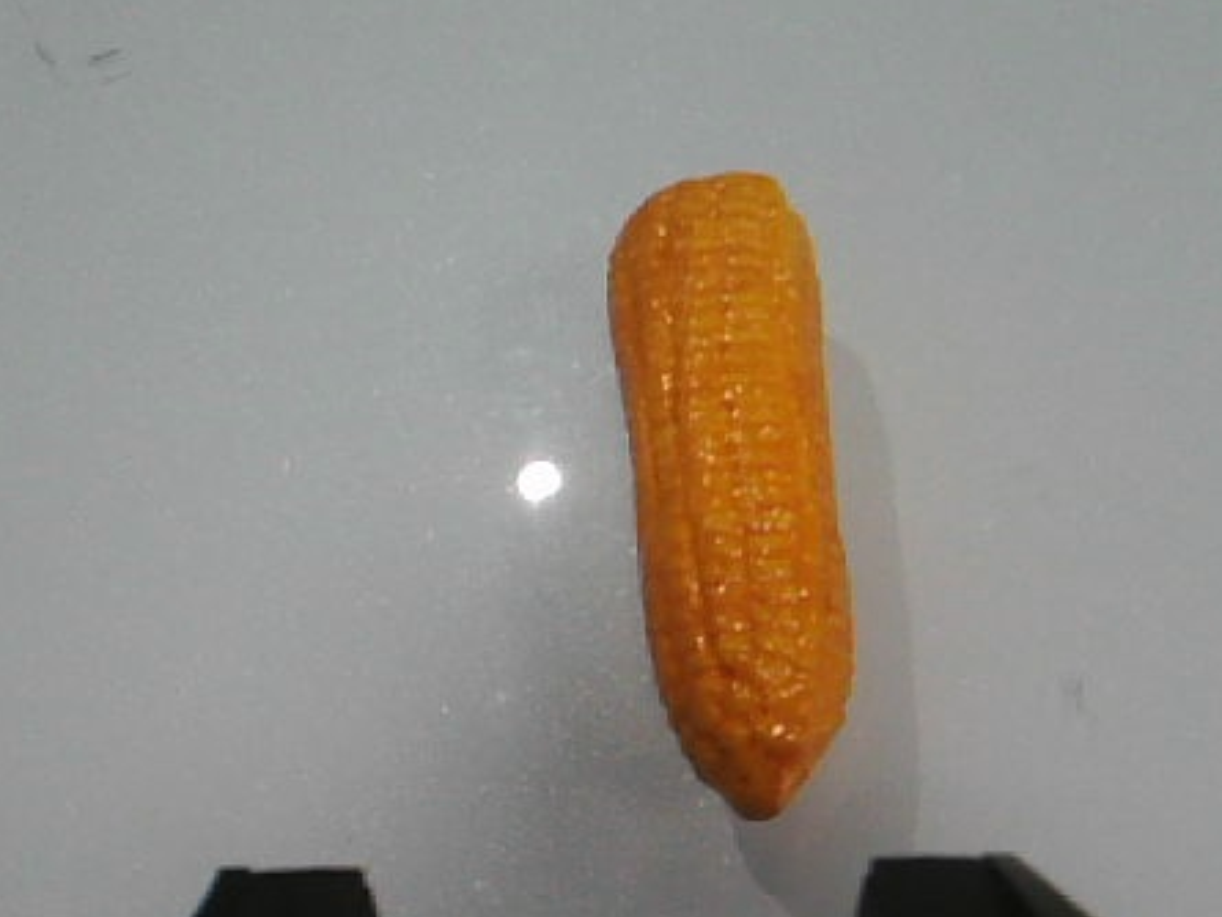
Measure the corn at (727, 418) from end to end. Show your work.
Real size ≈ 13.1 cm
Opposite edges: (699, 179), (775, 815)
Size in pixels = √((775 - 699)² + (815 - 179)²) = 641 px
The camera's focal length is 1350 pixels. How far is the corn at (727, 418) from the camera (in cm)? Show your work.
Depth = focal length · real size / size in pixels = 1350 · 13.1 / 641 = 27.6 cm
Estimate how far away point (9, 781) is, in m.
0.305
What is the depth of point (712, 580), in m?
0.246
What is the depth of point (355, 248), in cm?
35.1
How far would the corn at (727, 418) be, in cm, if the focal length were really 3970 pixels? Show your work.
Depth = focal length · real size / size in pixels = 3970 · 13.1 / 641 = 81.1 cm
